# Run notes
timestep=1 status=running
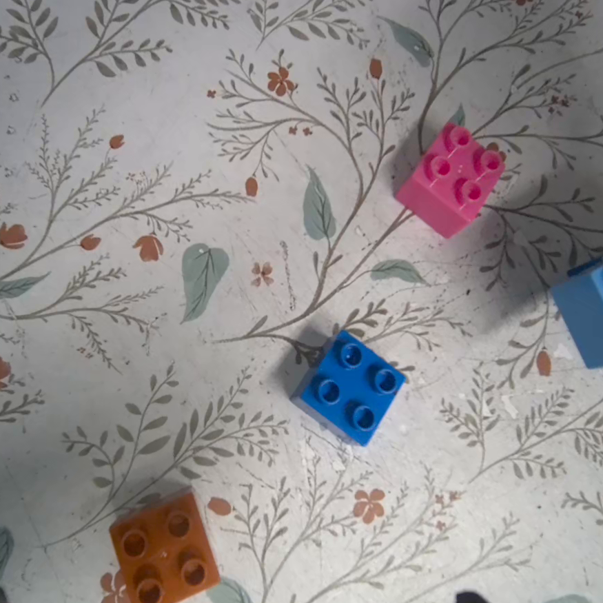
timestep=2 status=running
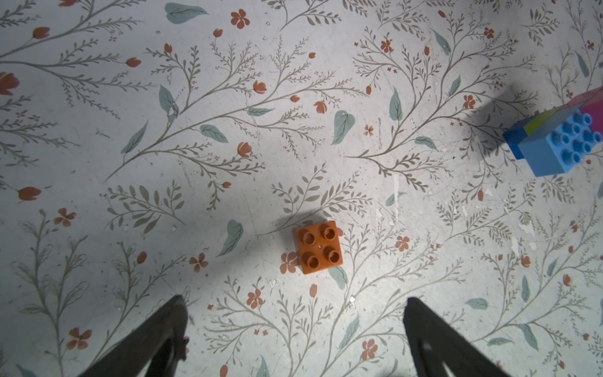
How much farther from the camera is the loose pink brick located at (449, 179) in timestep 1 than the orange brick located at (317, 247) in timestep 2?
39 millimetres
